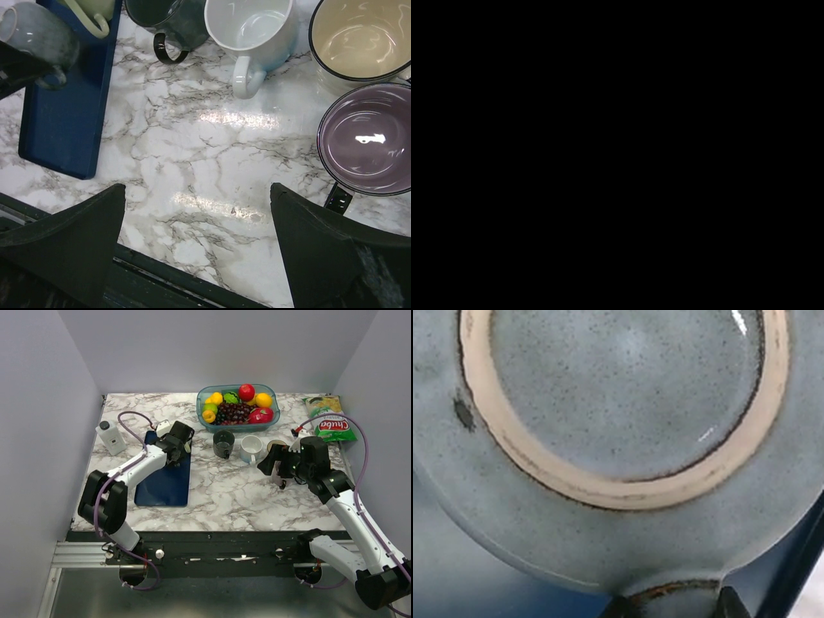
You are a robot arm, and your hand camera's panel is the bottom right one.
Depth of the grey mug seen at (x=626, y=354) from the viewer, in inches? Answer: 3.7 in
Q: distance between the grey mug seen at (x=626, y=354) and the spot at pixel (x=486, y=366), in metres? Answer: 0.022 m
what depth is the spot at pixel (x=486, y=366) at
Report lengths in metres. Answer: 0.097 m
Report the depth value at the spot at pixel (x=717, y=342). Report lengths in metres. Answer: 0.092 m
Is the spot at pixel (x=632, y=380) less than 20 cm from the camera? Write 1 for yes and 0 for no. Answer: 1
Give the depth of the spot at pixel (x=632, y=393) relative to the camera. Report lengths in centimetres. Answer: 9.3 cm
